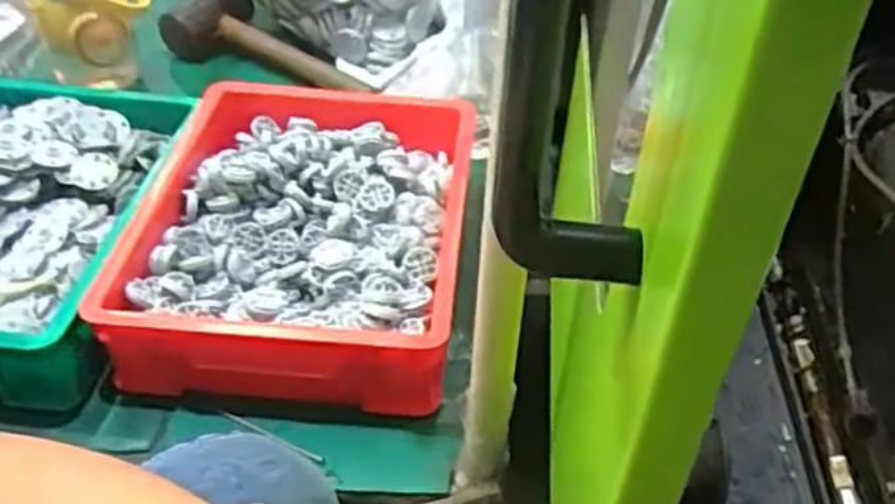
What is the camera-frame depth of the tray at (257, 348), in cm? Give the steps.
Edges: (82, 299), (456, 299)
True size across the view ≈ 32.7 cm
Size in pixels = 456 - 82 = 374 px
Focal length ≈ 850 px
Distance = focal length · true size / size in pixels = 850 · 32.7 / 374 = 74.3 cm
